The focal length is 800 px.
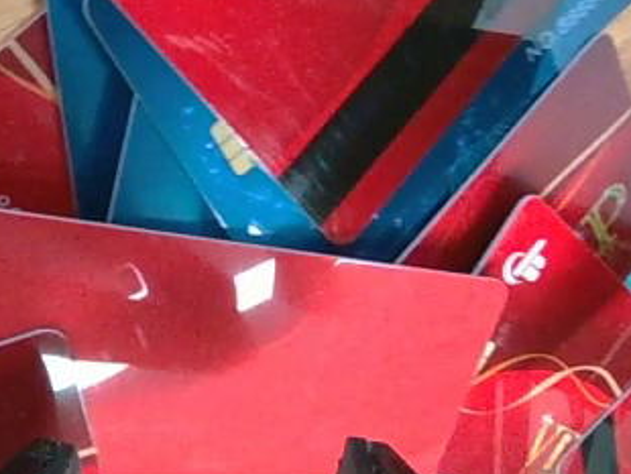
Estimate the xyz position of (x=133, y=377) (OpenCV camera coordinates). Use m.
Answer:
(-0.024, 0.018, 0.103)

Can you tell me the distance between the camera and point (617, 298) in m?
0.164

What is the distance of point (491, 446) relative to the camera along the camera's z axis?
0.156 meters

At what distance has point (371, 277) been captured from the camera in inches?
4.56

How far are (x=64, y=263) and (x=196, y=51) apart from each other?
30mm

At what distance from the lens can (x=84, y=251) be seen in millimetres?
93

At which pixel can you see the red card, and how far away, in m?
(210,361), 0.108 m

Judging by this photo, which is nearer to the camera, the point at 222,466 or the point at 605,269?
the point at 222,466

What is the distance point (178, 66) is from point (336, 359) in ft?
0.166

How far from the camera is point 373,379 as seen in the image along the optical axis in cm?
12.4

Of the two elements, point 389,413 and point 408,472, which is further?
point 389,413

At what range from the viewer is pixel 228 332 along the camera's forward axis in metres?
0.108

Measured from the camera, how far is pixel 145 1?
0.280ft

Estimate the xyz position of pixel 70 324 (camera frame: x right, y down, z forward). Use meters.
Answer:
(-0.030, 0.011, 0.095)

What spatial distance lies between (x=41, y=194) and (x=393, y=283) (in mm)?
52

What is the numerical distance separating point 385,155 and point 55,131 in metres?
0.047

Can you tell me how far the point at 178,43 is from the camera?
0.295 feet

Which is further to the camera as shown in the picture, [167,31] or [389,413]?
[389,413]
